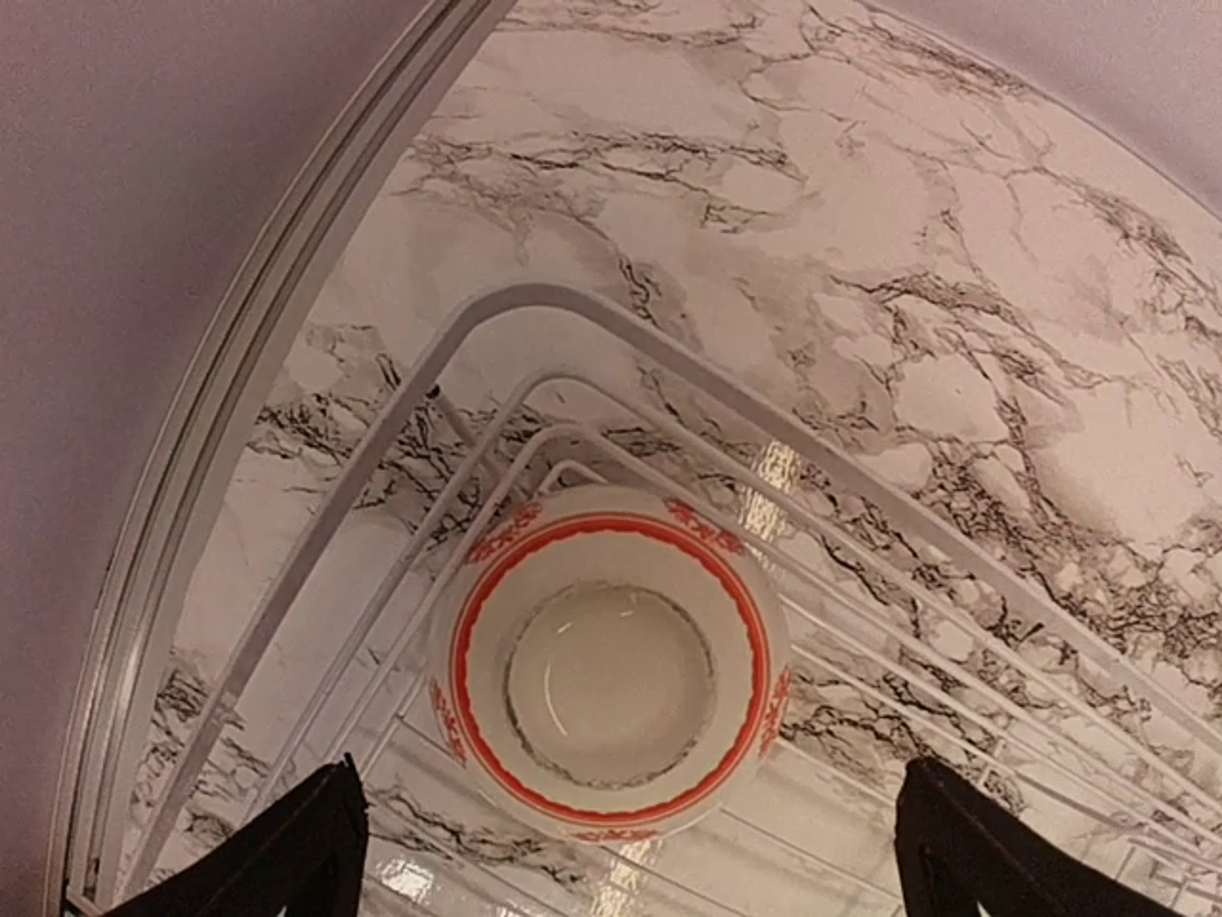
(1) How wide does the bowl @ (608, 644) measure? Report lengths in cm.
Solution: 9.7 centimeters
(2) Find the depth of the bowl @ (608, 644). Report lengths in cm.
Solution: 13.9 centimeters
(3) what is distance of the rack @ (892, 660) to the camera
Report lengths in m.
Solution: 0.228 meters
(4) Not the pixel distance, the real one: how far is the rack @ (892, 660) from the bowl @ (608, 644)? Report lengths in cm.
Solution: 14.4 centimeters
